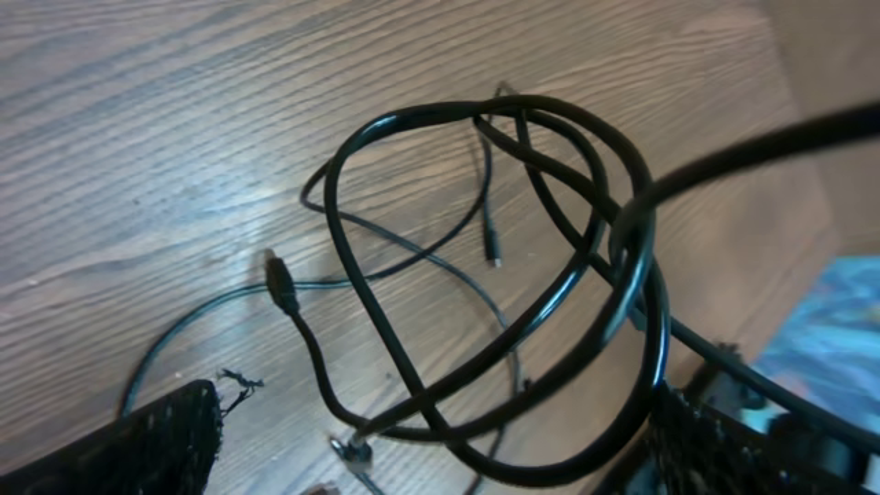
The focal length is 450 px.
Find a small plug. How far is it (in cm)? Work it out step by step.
Position in the image: (279, 281)
Opposite edges: (265, 255), (294, 312)
Size in the image = √((294 - 265)² + (312 - 255)²) = 64 px
Actual size ≈ 4.3 cm
Depth = focal length · actual size / size in the image = 450 · 4.3 / 64 = 30.2 cm
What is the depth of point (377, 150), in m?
0.341
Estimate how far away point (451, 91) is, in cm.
38.0
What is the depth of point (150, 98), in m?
0.271
